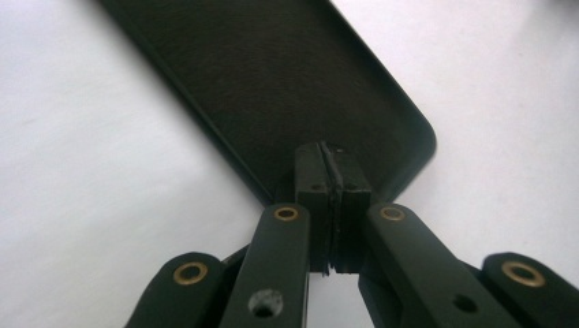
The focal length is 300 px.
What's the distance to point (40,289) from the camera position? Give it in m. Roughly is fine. 0.08 m.
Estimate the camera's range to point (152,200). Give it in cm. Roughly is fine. 10 cm.
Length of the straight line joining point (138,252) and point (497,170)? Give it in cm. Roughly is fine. 17 cm.
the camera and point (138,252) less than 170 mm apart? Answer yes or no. Yes.
